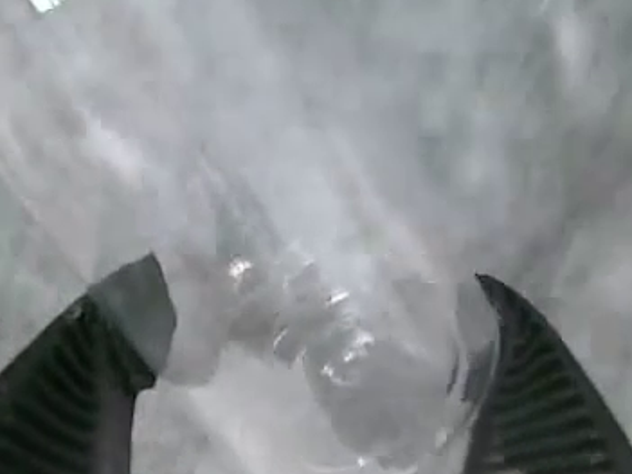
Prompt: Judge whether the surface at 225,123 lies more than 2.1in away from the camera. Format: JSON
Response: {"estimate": true}

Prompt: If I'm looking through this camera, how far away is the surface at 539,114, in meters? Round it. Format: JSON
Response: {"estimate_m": 0.11}

